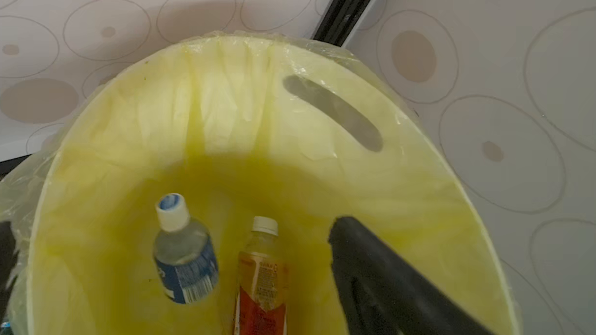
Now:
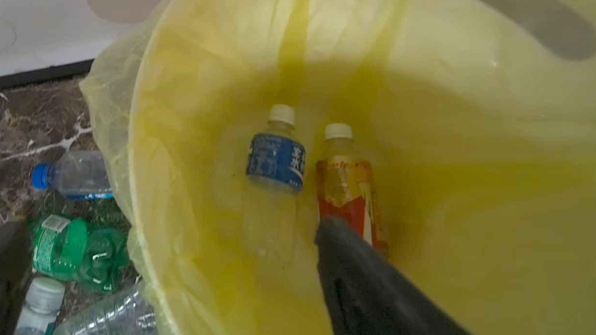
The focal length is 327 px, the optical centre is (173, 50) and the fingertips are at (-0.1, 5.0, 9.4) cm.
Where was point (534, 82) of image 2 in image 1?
[358, 168]
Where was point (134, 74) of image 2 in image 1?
[37, 197]
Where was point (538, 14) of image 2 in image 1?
[350, 118]
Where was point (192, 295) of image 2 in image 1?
out of view
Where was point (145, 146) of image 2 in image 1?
[45, 268]
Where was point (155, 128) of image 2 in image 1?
[57, 247]
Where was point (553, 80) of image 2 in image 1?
[367, 166]
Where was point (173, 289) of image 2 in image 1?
out of view
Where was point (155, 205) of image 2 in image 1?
[52, 330]
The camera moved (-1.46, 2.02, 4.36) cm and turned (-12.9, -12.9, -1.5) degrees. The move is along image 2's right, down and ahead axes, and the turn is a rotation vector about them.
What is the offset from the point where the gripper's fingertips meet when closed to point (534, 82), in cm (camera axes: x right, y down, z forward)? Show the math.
Match in image 1: (358, 168)
Lens distortion: small
With the camera's turn undone = (358, 168) rotated by (12.9, 12.9, 1.5) degrees = (453, 108)
Shift in x = 453 − 534 = -81 px
Pixels from centre = 453 − 173 = 280 px
Depth = (focal length × move right − pixels from centre × move ahead) ÷ shift = (327 × (-1.46) − 280 × 4.36) ÷ (-81) = (-477.42 − 1220.8) ÷ (-81) = -1698.22 ÷ (-81) = 21.0 cm
Right of the camera ≈ 23.3 cm
Down from the camera ≈ 1.9 cm
From the fingertips = (right, down, depth) − fingertips = (23.3, 1.9, 21.0) − (-0.1, 5.0, 9.4) = (23.4, -3.1, 11.6) cm
Between the fingers? no
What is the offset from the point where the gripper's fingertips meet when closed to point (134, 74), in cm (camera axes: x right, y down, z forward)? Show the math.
Match in image 1: (37, 197)
Lens distortion: small, but non-square pixels can throw off triangulation
Depth by eye ≈ 17.5 cm
Right of the camera = (x − centre x) × depth ÷ focal length = (134 − 173) × 17.5 ÷ 327 = -2.1 cm
Down from the camera = (y − centre y) × depth ÷ focal length = (74 − 50) × 17.5 ÷ 327 = 1.3 cm
From the fingertips = (right, down, depth) − fingertips = (-2.1, 1.3, 17.5) − (-0.1, 5.0, 9.4) = (-2.0, -3.7, 8.1) cm
Between the fingers? no
